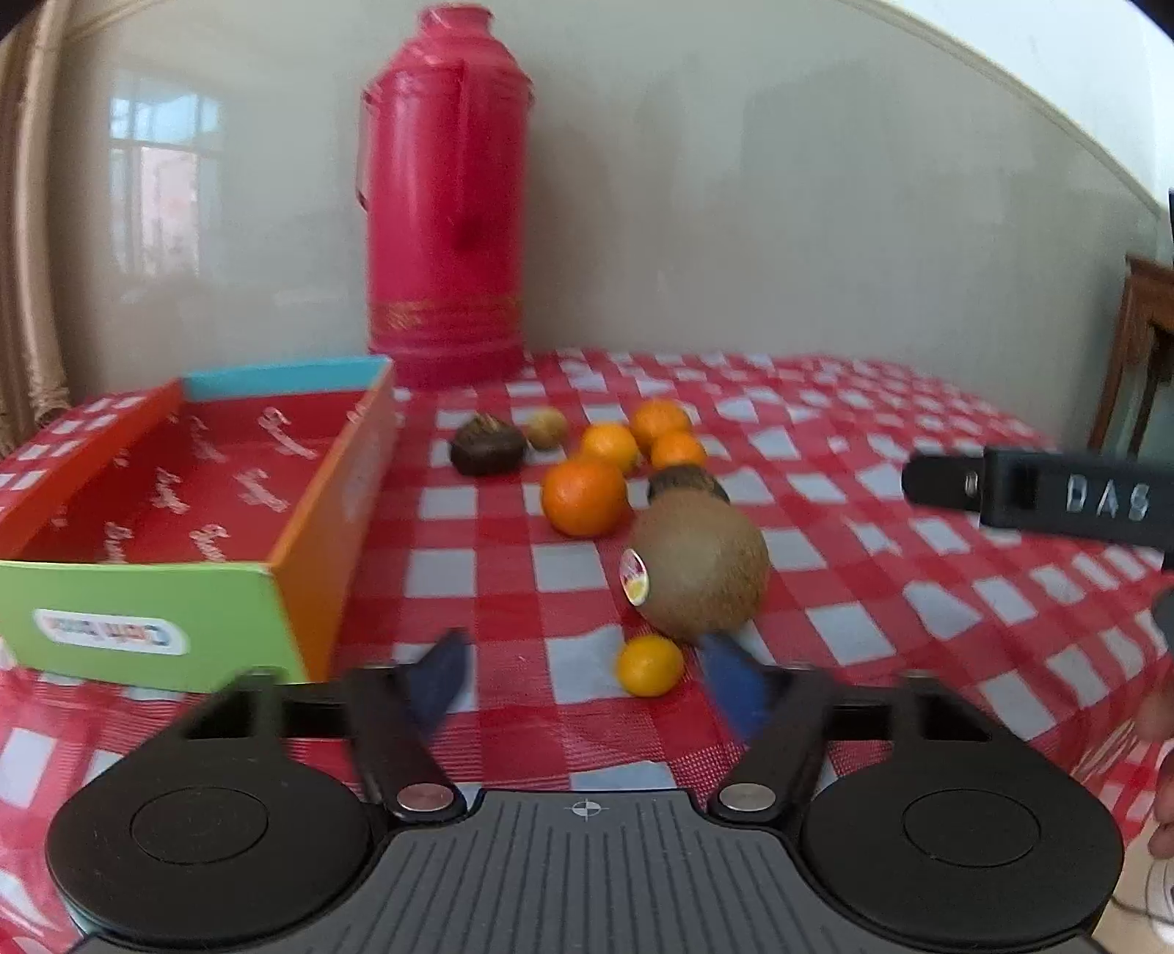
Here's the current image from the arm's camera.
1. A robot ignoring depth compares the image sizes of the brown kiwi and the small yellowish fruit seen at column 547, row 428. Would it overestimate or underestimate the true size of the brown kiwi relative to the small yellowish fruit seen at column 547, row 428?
Overestimate
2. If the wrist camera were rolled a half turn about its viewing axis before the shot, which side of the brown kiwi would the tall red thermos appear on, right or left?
Right
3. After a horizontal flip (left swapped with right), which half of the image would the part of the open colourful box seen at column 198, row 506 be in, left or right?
Right
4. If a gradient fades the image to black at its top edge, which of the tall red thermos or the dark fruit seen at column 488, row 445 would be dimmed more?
The tall red thermos
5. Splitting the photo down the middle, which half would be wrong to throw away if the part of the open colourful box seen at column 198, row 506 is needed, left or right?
Left
